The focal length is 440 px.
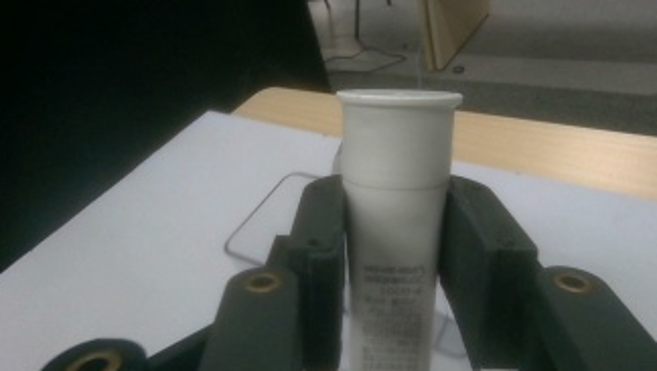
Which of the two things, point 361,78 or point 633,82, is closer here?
point 633,82

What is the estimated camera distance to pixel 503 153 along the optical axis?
395 mm

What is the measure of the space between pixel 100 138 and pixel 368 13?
68.28 inches

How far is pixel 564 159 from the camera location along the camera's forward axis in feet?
1.204

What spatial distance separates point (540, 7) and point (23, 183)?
2.132 meters

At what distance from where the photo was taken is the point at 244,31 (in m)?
1.434

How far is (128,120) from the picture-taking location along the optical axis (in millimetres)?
1230

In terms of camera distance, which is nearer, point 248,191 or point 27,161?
point 248,191

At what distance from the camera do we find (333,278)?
0.071 metres

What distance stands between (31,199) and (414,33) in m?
1.705

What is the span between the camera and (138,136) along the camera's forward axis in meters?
1.259

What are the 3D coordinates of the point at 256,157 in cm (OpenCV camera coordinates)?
(-7.4, -3.0, 46.8)

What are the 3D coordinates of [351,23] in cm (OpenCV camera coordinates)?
(13.1, -88.7, 239.4)

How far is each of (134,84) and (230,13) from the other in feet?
1.282

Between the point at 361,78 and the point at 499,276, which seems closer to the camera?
the point at 499,276

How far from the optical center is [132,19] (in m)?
1.193

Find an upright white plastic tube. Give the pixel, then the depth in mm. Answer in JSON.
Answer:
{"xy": [396, 242], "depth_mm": 86}

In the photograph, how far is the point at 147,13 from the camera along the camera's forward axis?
48.09 inches
